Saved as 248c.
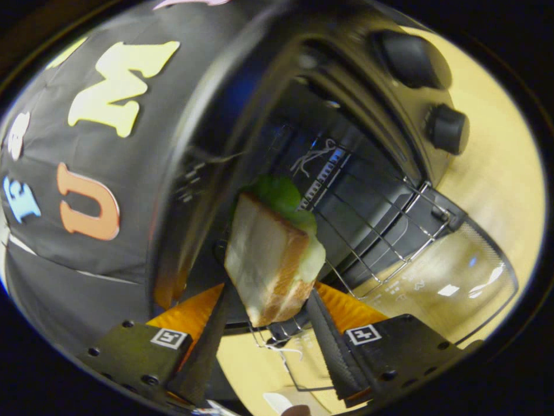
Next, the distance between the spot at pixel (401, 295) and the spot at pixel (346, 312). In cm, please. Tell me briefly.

10.6 cm

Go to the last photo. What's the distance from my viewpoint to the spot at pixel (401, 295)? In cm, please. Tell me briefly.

Around 13.9 cm.

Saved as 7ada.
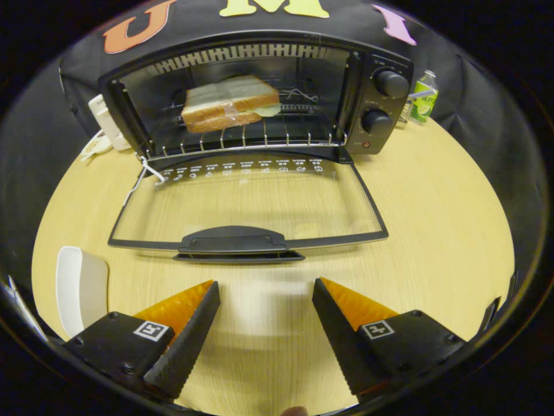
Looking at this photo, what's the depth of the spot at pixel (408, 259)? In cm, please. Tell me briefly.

Its depth is about 17.5 cm.

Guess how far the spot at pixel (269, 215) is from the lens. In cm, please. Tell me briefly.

Somewhere near 20.1 cm.

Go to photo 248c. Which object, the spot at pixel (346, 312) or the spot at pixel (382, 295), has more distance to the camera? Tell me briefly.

Probably the spot at pixel (382, 295).

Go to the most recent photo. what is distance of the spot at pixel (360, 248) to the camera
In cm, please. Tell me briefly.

Around 18.5 cm.

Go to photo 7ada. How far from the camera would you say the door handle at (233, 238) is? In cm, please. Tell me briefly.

15.2 cm from the camera.

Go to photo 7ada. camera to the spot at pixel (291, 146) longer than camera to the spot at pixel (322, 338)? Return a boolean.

True

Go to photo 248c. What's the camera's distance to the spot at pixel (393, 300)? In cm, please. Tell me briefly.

Roughly 14.3 cm.

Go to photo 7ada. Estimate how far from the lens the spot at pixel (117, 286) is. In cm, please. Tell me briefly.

Around 13.9 cm.

